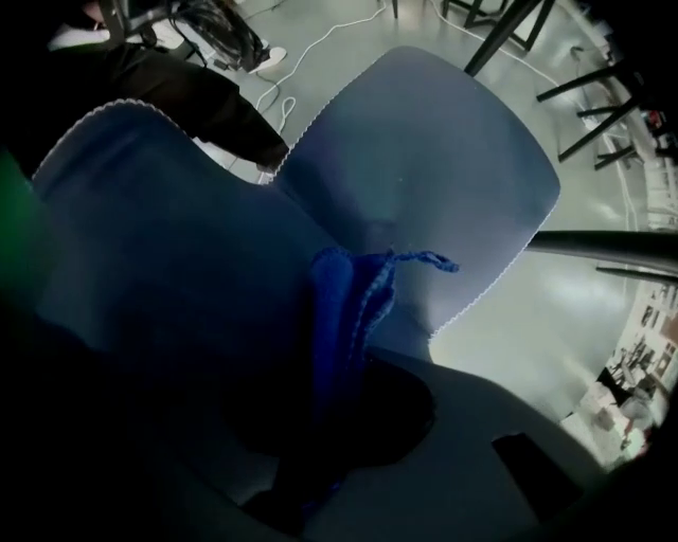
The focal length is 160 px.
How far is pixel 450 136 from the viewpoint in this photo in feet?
0.519

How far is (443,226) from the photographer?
7.56 inches

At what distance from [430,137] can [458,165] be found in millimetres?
55

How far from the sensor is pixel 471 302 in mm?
198

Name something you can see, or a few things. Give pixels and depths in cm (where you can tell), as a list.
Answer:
- seat [424, 147]: 17.4 cm
- bunched blue cloth [343, 296]

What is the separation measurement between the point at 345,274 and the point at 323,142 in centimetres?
22.5

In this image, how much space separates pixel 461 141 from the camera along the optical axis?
6.12 inches

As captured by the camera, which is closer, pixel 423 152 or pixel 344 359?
pixel 344 359

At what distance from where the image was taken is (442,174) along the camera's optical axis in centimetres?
17.7

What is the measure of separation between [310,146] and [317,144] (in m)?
0.011

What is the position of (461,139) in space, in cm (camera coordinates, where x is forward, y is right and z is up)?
(15.5, 17.6, 18.0)

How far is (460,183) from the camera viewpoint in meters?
0.172

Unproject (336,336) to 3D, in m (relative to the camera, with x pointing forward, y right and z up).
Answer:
(0.096, 0.000, -0.044)

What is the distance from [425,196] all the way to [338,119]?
0.175 meters

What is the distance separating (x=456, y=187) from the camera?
0.576 ft

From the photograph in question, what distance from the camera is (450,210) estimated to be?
185 mm
